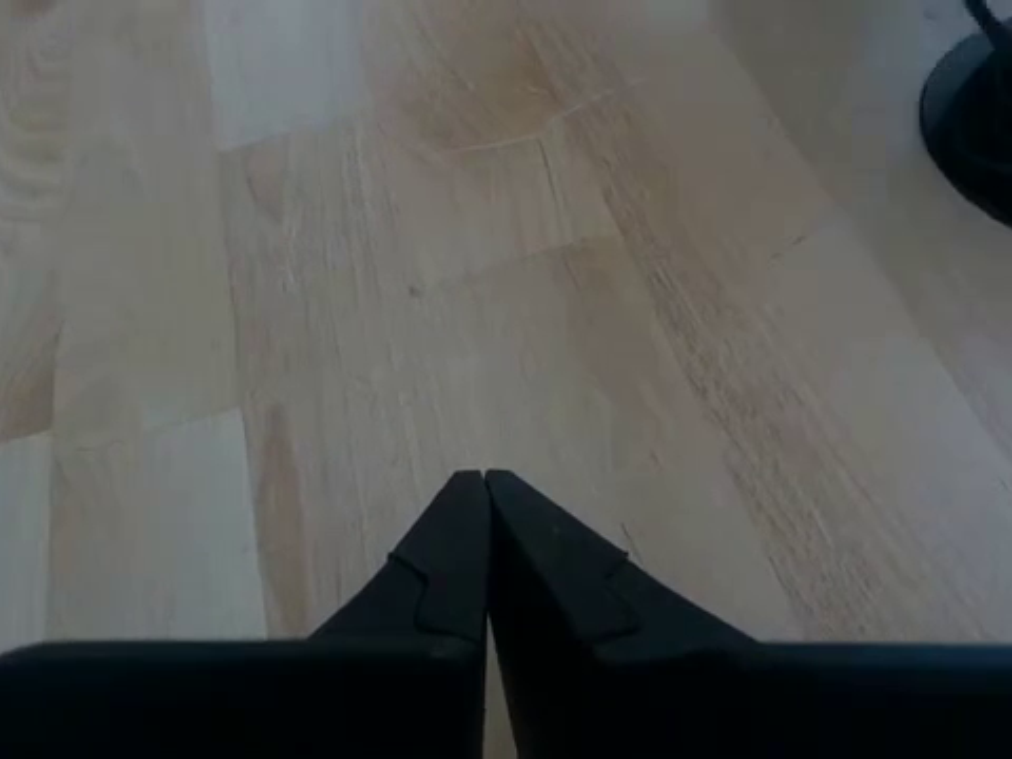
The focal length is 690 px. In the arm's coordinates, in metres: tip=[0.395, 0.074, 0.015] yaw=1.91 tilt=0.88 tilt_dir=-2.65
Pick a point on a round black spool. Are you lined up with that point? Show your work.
Round black spool: at (1006, 91)
Where the gripper would land if lowered straight down: (496, 531)
Offset right in the picture ≈ 0.103 m
Offset up in the picture ≈ 0.076 m
Picture right, in the arm's axes = (cos(yaw), sin(yaw)) = (cos(1.91), sin(1.91)) = (-0.333, 0.943)
Picture up, in the arm's axes = (-sin(yaw), cos(yaw)) = (-0.943, -0.333)
Move = offset right × picture right + offset up × picture up = 0.103 × (-0.333, 0.943) + 0.076 × (-0.943, -0.333) = (-0.106, 0.072) m
Goal = tip + move = (0.395, 0.074) + (-0.106, 0.072) = (0.289, 0.146) m
Distance to move = √((-0.106)² + 0.072²) = 0.128 m
Lined up (within 0.02 m)? 0.128 ≥ 0.02, so no
